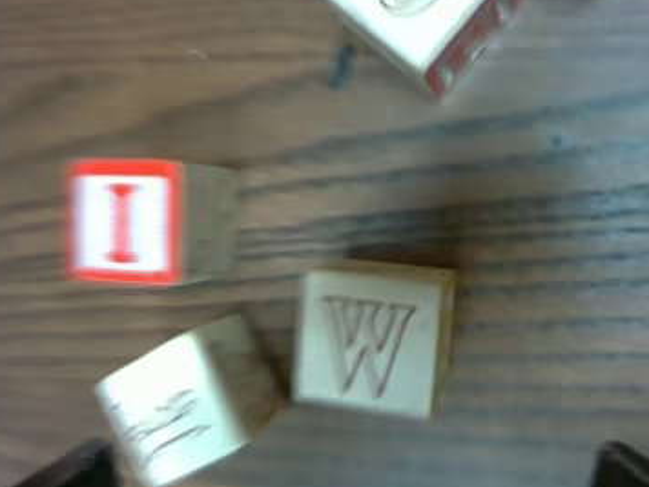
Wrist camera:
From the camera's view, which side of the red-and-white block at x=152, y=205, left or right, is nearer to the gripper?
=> right
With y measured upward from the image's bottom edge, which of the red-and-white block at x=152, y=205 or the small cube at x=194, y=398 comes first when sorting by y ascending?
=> the small cube
